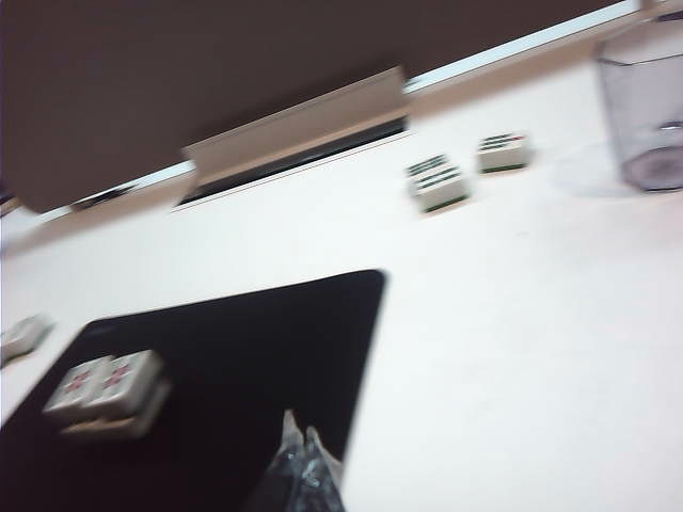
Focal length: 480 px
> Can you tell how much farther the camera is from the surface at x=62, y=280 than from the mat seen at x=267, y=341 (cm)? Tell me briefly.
30.2 centimetres behind.
